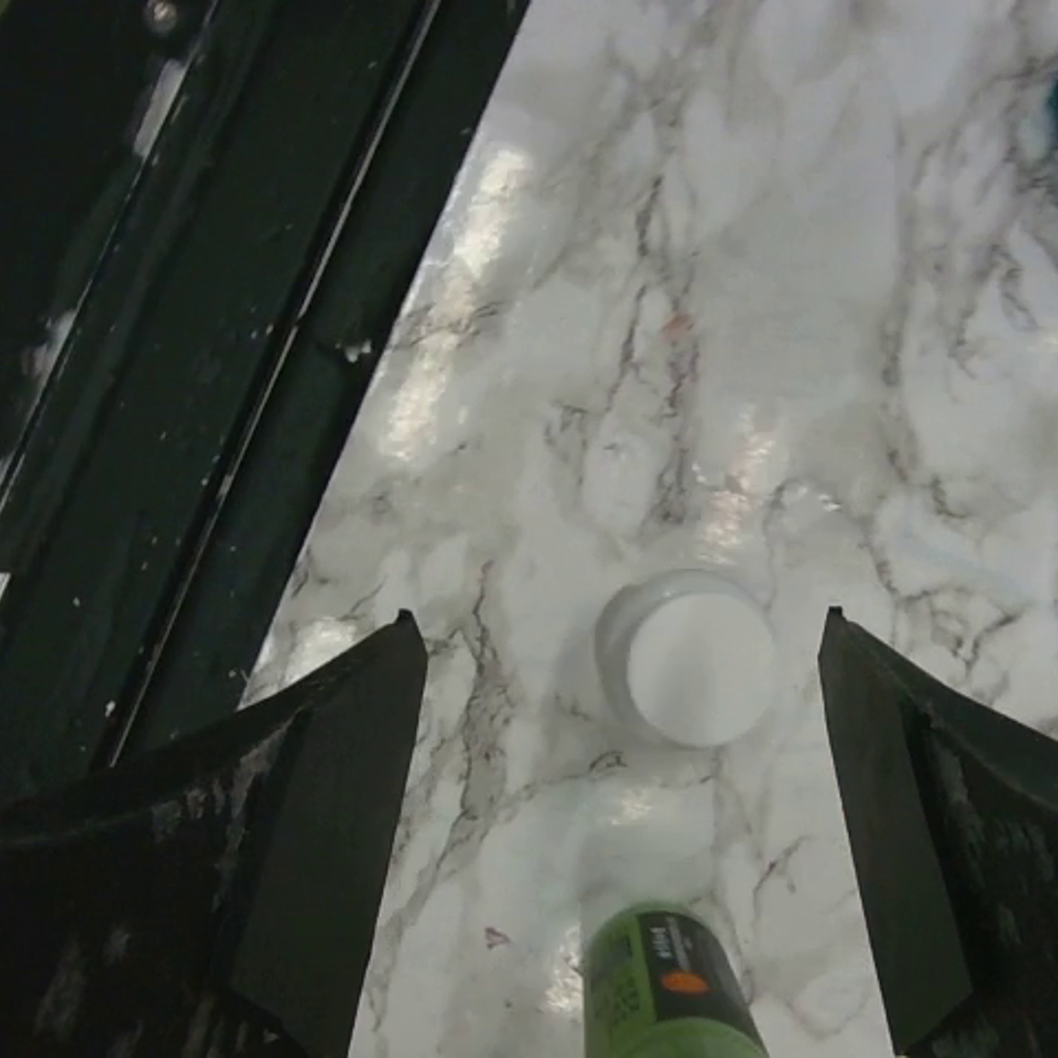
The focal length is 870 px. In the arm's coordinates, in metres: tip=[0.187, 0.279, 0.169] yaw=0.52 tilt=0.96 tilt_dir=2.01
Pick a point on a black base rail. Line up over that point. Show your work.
Black base rail: at (139, 397)
Spot straight below the gripper: (585, 629)
Offset right in the image ≈ -0.150 m
Offset up in the image ≈ 0.080 m
Image right, in the arm's axes = (cos(yaw), sin(yaw)) = (cos(0.52), sin(0.52)) = (0.868, 0.497)
Image up, in the arm's axes = (-sin(yaw), cos(yaw)) = (-0.497, 0.868)
Move = offset right × image right + offset up × image up = -0.150 × (0.868, 0.497) + 0.080 × (-0.497, 0.868) = (-0.170, -0.005) m
Goal = tip + move = (0.187, 0.279) + (-0.170, -0.005) = (0.017, 0.274) m
Length of the move = √((-0.170)² + (-0.005)²) = 0.170 m
Lined up to begin with (within 0.02 m)? 0.170 ≥ 0.02, so no
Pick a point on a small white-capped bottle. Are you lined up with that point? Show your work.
Small white-capped bottle: at (688, 657)
Spot straight below the gripper: (585, 629)
Offset right in the image ≈ 0.023 m
Offset up in the image ≈ -0.006 m
Image right, in the arm's axes = (cos(yaw), sin(yaw)) = (cos(0.52), sin(0.52)) = (0.868, 0.497)
Image up, in the arm's axes = (-sin(yaw), cos(yaw)) = (-0.497, 0.868)
Move = offset right × image right + offset up × image up = 0.023 × (0.868, 0.497) + (-0.006) × (-0.497, 0.868) = (0.023, 0.006) m
Goal = tip + move = (0.187, 0.279) + (0.023, 0.006) = (0.210, 0.285) m
Length of the move = √(0.023² + 0.006²) = 0.024 m
Lined up (within 0.02 m)? 0.024 ≥ 0.02, so no
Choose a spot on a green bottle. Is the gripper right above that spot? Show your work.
Green bottle: at (662, 997)
Spot straight below the gripper: (585, 629)
Offset right in the image ≈ 0.017 m
Offset up in the image ≈ -0.096 m
Image right, in the arm's axes = (cos(yaw), sin(yaw)) = (cos(0.52), sin(0.52)) = (0.868, 0.497)
Image up, in the arm's axes = (-sin(yaw), cos(yaw)) = (-0.497, 0.868)
Move = offset right × image right + offset up × image up = 0.017 × (0.868, 0.497) + (-0.096) × (-0.497, 0.868) = (0.062, -0.075) m
Goal = tip + move = (0.187, 0.279) + (0.062, -0.075) = (0.249, 0.204) m
Length of the move = √(0.062² + (-0.075)²) = 0.097 m
Lined up (within 0.02 m)? 0.097 ≥ 0.02, so no
